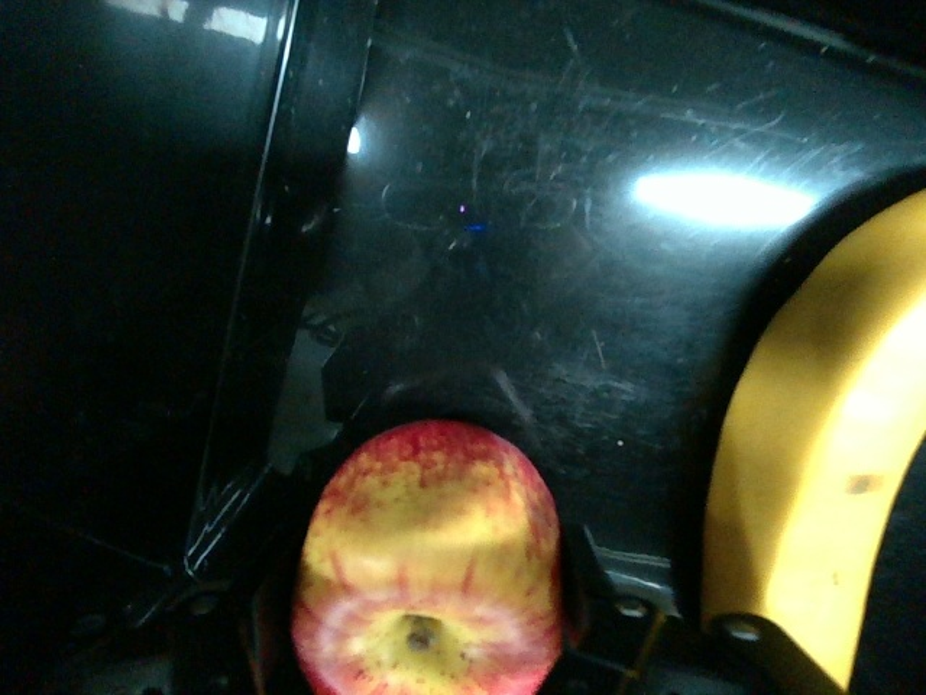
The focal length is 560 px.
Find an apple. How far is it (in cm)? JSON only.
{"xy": [428, 578], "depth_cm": 11.8}
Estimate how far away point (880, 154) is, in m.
0.152
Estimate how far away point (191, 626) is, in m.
0.105
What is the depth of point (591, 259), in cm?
16.3
